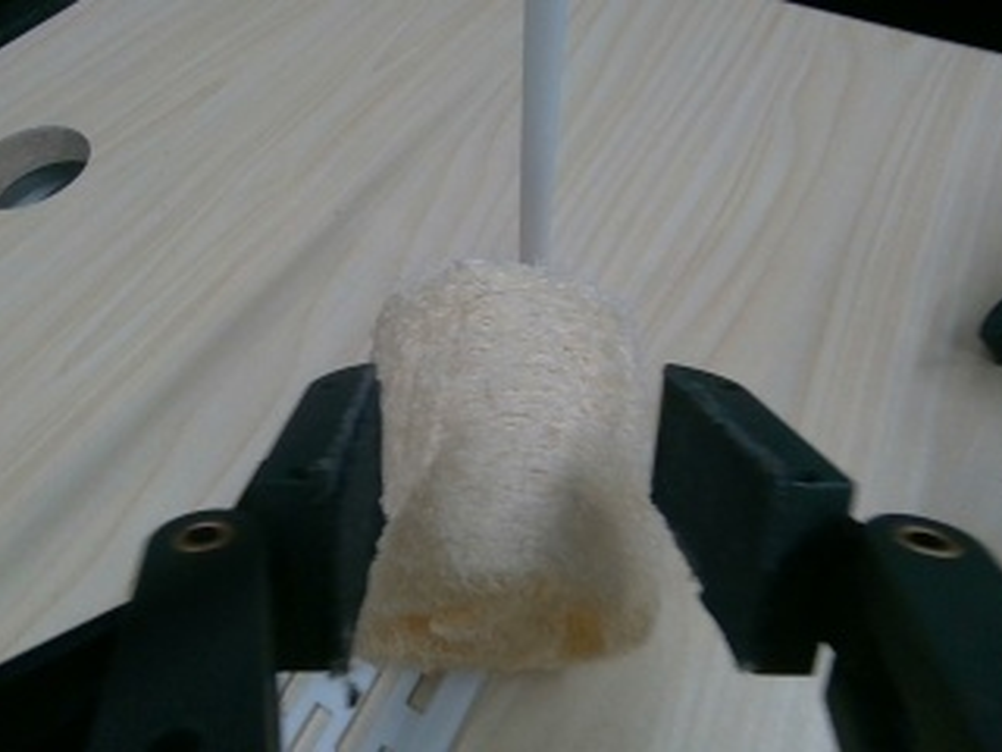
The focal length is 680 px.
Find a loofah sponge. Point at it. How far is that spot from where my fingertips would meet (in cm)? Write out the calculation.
Where the fingertips would meet: pixel (518, 421), depth ≈ 11.4 cm
Loofah sponge: pixel (511, 578), depth ≈ 11.6 cm
Forward = object depth − fingertip depth = 11.6 − 11.4 = 0.2 cm
Right of the fingertips ≈ -0.1 cm
Down from the fingertips ≈ 2.7 cm
Total distance = √(forward² + right² + down²) = √(0.2² + (-0.1)² + 2.7²) = 2.7 cm
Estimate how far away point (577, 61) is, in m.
0.294
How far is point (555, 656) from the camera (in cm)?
13.0
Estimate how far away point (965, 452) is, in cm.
18.7
